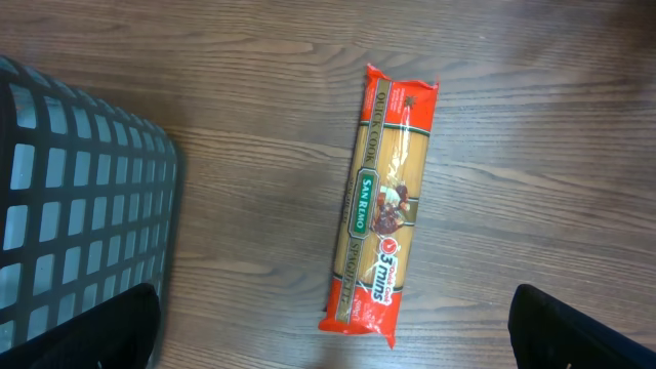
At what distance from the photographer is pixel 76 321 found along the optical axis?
0.068 m

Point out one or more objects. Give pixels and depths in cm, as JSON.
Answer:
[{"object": "basket", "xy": [93, 174], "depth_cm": 25.3}]

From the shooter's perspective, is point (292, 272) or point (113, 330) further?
point (292, 272)

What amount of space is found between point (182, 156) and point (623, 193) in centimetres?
53.5

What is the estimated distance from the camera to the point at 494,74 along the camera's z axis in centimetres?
39.2

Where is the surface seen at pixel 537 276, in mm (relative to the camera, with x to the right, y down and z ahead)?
(245, 107, 390)

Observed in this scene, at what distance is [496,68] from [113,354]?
0.439m

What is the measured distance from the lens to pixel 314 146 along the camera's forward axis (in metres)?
0.417

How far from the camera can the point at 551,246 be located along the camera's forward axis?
38.7 centimetres

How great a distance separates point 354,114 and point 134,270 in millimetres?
294

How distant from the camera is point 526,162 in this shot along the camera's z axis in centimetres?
38.9

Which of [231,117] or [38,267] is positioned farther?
[231,117]

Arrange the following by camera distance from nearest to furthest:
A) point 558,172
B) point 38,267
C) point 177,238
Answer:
1. point 38,267
2. point 558,172
3. point 177,238

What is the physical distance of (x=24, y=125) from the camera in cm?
19.3

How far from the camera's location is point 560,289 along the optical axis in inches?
15.24

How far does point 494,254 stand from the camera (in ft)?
1.295

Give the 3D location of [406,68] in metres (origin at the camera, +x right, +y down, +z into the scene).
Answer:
(0.093, -0.142, 0.403)
